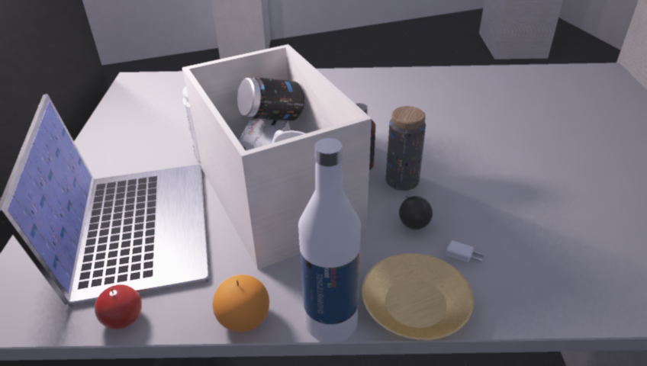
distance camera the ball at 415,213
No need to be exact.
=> ~86 cm
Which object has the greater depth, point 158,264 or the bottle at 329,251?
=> point 158,264
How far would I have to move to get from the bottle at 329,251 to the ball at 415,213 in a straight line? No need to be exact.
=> ~29 cm
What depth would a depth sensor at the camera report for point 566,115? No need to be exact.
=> ~118 cm
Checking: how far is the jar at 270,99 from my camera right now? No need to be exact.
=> ~90 cm
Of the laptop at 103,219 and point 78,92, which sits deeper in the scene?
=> point 78,92
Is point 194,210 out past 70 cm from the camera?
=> yes
